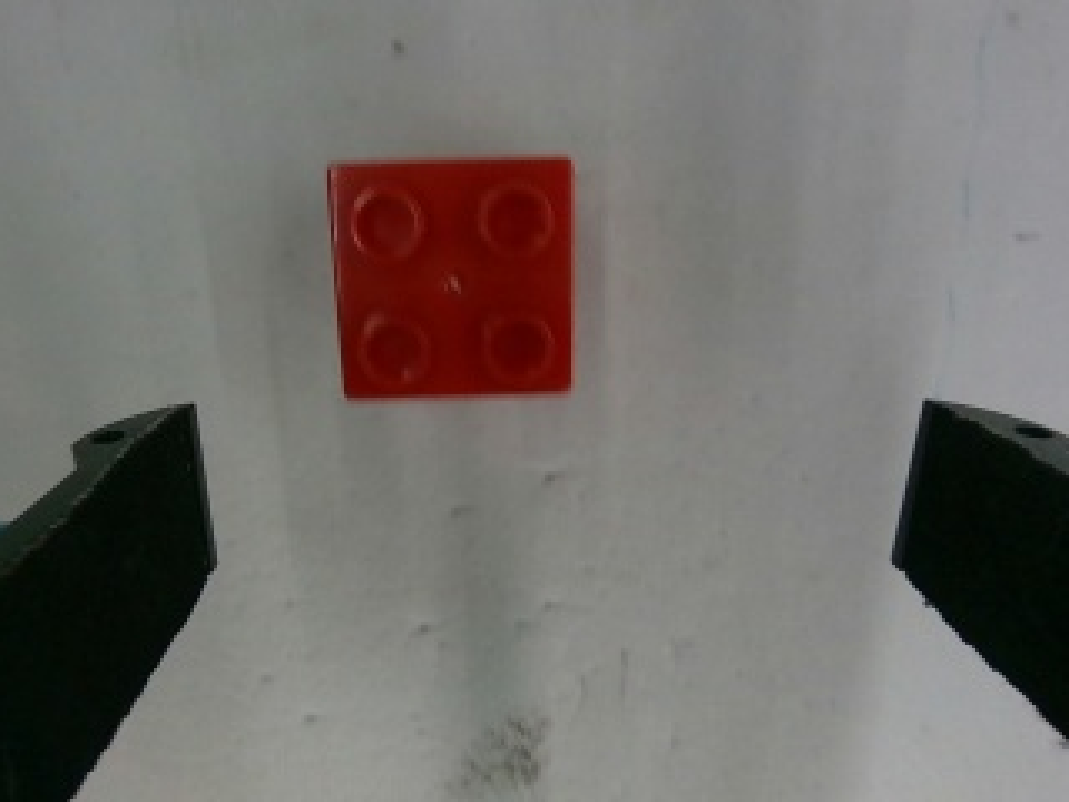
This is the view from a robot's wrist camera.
The z-distance from the camera to the red brick at (452, 279) is 4.7 inches.
Edge to edge, the red brick at (452, 279) spans 1.5 inches.
